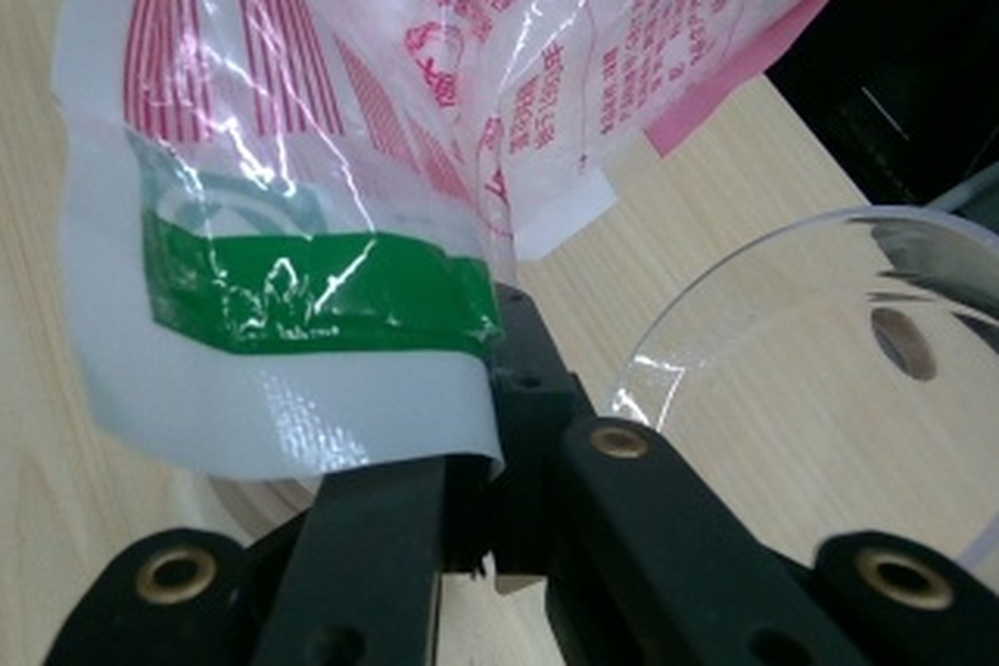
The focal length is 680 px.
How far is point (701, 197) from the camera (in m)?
0.398
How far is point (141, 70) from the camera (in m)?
0.079
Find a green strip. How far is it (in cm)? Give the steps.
Pixel: (353, 290)
Edge pixels: (148, 279), (495, 310)
Size in the image = sqrt((495 - 148)^2 + (310 - 279)^2) = 348 px
Actual size ≈ 4.3 cm
Distance from the camera = focal length * actual size / size in the image = 680 * 4.3 / 348 = 8.4 cm
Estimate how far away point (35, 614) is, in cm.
18.1
